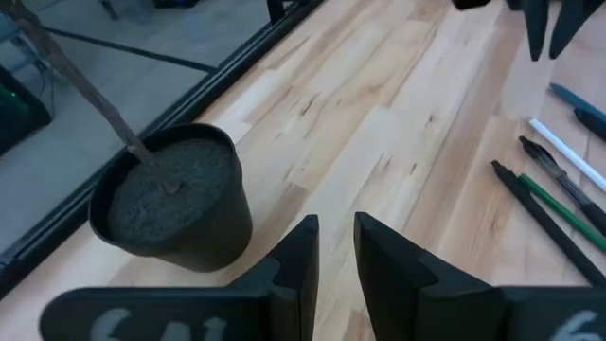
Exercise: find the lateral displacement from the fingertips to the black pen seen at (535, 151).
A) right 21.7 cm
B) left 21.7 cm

A

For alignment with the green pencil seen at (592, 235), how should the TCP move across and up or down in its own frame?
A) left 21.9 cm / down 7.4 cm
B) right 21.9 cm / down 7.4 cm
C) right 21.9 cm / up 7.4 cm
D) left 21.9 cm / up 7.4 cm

B

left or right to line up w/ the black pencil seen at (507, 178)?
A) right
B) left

A

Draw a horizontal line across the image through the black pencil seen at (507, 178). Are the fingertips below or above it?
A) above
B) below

B

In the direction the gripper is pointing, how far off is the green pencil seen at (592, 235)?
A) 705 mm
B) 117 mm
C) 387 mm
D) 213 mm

B

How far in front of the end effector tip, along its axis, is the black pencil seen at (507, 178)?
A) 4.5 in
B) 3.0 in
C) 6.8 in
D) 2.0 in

C

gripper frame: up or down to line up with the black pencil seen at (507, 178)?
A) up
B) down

B

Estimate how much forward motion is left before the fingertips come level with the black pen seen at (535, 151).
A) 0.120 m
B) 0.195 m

B

